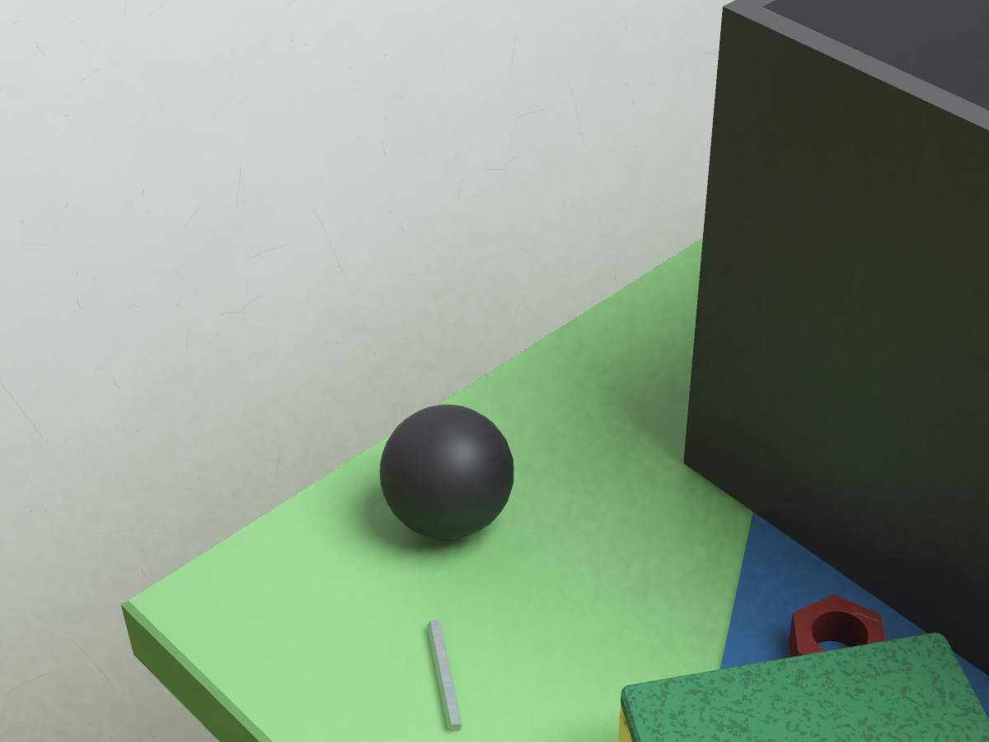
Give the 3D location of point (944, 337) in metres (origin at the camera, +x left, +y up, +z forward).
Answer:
(-0.118, 0.009, 0.419)

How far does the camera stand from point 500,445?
497mm

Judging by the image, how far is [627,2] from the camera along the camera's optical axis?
39.77 inches

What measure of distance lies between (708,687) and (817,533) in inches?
3.70

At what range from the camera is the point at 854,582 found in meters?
0.496

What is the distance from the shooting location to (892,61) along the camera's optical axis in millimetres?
486

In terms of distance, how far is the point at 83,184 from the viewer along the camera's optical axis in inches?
30.63

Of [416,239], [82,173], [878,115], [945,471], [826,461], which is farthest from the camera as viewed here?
[416,239]

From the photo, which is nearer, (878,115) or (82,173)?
(878,115)

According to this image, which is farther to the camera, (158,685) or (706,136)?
(706,136)

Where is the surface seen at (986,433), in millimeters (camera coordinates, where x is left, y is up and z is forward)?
(-131, -17, 424)

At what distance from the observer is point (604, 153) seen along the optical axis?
3.514 ft

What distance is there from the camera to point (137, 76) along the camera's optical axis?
77.0cm

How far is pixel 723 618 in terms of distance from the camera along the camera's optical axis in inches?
19.19

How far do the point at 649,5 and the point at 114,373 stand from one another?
42.3cm

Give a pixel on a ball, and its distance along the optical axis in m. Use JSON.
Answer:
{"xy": [447, 471], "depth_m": 0.486}

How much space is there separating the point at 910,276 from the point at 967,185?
3.6cm

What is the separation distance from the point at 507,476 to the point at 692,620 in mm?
72
